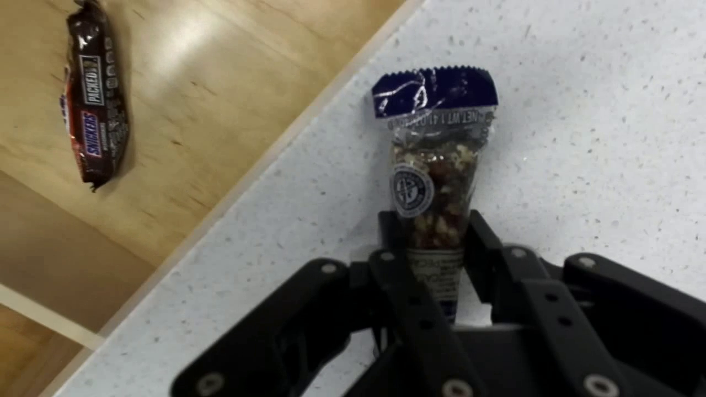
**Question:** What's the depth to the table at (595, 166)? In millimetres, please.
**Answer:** 196 millimetres

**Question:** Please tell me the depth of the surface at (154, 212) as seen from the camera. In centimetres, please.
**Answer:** 32.7 centimetres

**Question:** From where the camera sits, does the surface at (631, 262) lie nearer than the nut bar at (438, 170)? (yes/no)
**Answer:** No

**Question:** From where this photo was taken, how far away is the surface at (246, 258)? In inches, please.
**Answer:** 7.3 inches

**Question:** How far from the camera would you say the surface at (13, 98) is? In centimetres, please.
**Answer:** 28.6 centimetres

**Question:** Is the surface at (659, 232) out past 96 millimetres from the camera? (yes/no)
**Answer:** Yes

